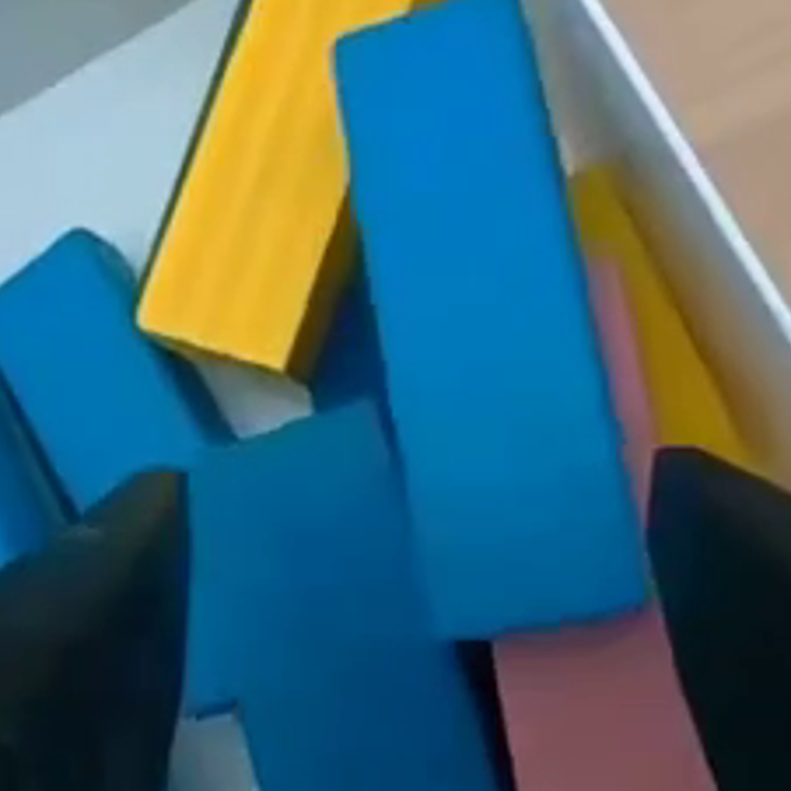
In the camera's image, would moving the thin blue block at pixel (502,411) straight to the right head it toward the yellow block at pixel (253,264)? no
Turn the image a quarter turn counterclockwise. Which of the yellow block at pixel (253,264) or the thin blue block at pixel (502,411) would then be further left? the yellow block
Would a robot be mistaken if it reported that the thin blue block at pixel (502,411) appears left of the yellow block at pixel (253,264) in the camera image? yes
